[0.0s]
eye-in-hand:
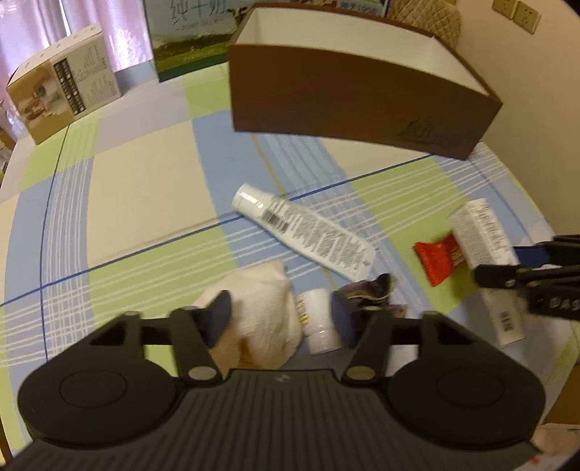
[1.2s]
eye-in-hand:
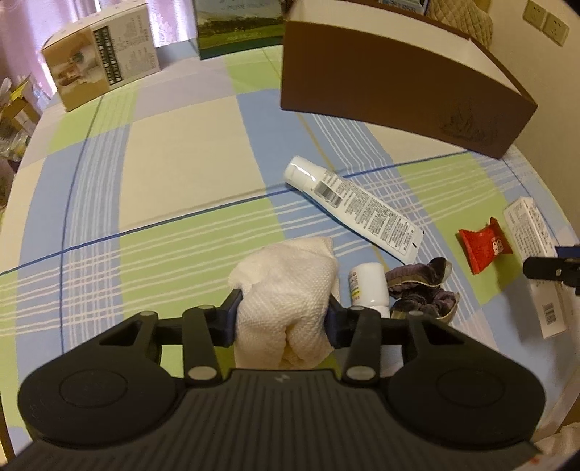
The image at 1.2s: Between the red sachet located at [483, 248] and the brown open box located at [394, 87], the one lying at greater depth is the brown open box.
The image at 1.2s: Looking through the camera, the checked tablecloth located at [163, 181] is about 25.0 centimeters away.
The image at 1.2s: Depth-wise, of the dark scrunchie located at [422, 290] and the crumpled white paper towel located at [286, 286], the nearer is the crumpled white paper towel.
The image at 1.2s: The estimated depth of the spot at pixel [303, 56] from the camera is 24.3 centimeters.
